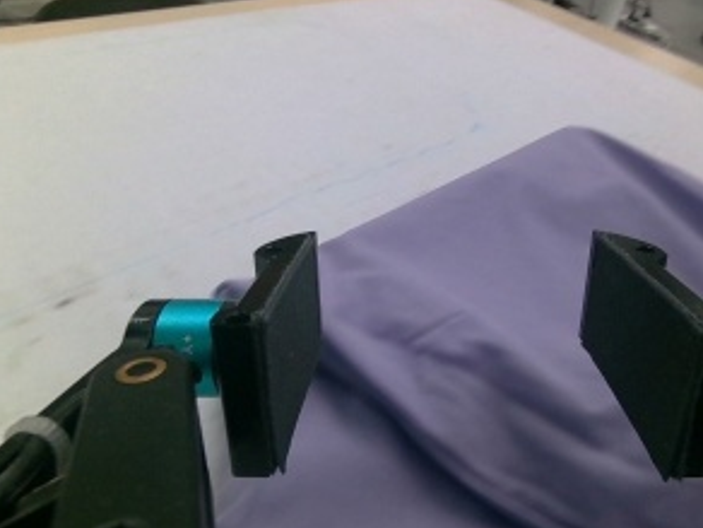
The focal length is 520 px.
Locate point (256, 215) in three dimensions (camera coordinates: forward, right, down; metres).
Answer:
(0.216, -0.038, -0.019)

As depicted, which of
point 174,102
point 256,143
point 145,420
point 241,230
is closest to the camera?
point 145,420

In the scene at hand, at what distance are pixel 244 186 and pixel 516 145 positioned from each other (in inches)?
5.73

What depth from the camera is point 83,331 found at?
16.9cm

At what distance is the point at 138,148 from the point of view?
0.804ft

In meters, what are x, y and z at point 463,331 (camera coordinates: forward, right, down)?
(0.153, 0.034, 0.020)

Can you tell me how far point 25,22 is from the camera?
6.270 feet

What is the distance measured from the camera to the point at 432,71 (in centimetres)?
33.8

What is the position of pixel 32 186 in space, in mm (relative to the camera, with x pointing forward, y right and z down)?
(219, -125, -30)

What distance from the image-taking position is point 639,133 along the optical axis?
0.987 ft

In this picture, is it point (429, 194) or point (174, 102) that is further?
point (174, 102)

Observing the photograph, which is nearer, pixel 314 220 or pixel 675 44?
pixel 314 220

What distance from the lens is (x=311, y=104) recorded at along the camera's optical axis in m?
0.288

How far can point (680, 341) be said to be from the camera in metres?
0.073

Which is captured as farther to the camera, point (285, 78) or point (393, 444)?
point (285, 78)

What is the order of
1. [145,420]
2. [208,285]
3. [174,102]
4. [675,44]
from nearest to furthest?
1. [145,420]
2. [208,285]
3. [174,102]
4. [675,44]

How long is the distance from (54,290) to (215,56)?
19.4 centimetres

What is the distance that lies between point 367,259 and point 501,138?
5.62 inches

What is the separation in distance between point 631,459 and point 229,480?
9.8 cm

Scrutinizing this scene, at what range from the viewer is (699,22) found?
9.164 feet

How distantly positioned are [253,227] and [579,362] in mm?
129

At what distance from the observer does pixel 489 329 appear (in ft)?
0.502

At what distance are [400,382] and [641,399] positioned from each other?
0.223 ft
